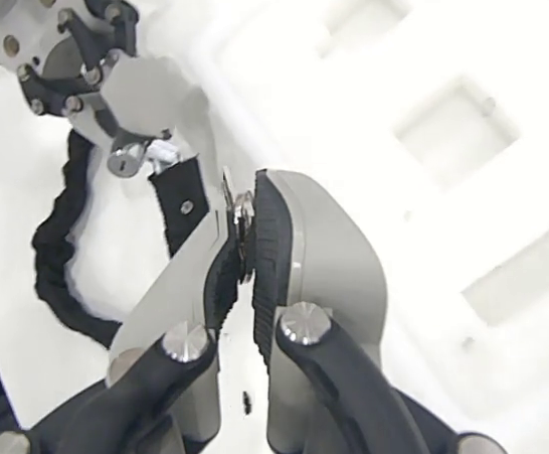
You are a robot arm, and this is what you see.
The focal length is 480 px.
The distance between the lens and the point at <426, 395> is ten inches.
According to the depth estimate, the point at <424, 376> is ten inches from the camera.
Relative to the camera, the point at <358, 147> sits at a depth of eleven inches.
